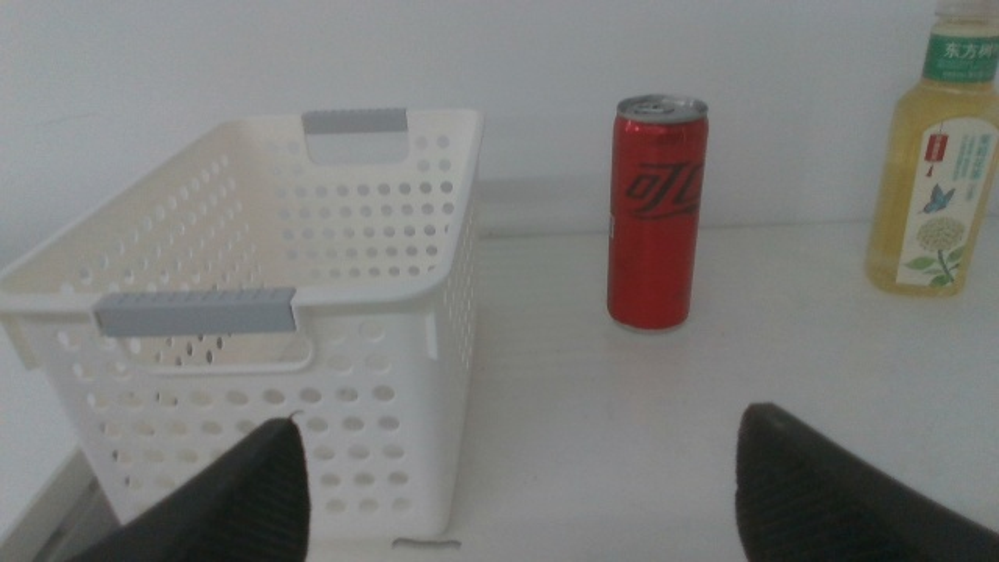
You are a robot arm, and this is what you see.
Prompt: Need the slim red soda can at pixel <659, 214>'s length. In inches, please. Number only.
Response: 5.9

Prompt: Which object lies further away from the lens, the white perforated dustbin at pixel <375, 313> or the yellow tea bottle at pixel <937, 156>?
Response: yellow tea bottle

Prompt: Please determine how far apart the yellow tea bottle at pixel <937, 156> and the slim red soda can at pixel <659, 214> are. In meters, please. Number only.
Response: 0.187

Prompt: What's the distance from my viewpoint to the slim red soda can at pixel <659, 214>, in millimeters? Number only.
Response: 431

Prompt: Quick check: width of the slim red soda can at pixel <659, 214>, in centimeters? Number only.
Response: 5.4

